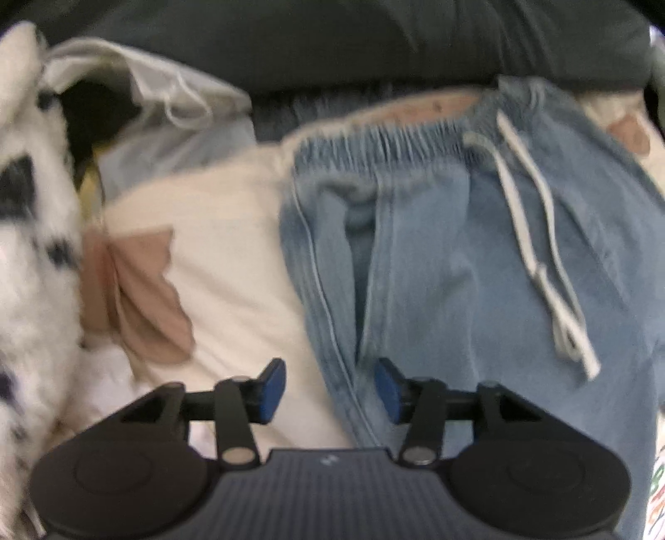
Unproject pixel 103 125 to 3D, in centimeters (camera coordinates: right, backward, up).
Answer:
(-18.6, -17.1, 14.0)

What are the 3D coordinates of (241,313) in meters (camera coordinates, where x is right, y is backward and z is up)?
(-0.056, -0.186, -0.009)

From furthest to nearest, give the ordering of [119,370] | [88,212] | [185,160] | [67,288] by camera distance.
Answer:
1. [185,160]
2. [88,212]
3. [119,370]
4. [67,288]

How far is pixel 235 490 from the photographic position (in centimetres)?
5.0

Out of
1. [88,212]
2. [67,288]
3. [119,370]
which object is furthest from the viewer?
[88,212]

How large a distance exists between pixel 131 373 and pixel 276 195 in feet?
0.501

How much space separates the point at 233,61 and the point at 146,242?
0.164 m

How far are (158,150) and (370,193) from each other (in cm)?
17.5

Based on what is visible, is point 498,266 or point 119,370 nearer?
point 119,370

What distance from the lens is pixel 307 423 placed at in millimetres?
178

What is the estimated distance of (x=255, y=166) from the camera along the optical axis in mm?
213

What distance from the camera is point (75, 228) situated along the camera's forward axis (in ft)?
0.366

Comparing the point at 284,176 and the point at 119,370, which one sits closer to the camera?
the point at 119,370

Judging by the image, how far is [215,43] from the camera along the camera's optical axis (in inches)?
6.66

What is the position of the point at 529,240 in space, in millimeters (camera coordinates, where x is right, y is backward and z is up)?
(153, -206, 46)

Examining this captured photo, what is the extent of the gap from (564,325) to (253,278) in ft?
0.744

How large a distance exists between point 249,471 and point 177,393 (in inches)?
1.76

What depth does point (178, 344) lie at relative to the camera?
0.581ft

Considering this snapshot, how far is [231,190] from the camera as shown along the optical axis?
0.199m

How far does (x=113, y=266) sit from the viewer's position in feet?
0.577

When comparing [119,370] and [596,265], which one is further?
[596,265]

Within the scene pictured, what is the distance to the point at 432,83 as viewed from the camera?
0.880ft

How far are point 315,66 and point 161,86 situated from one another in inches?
5.54
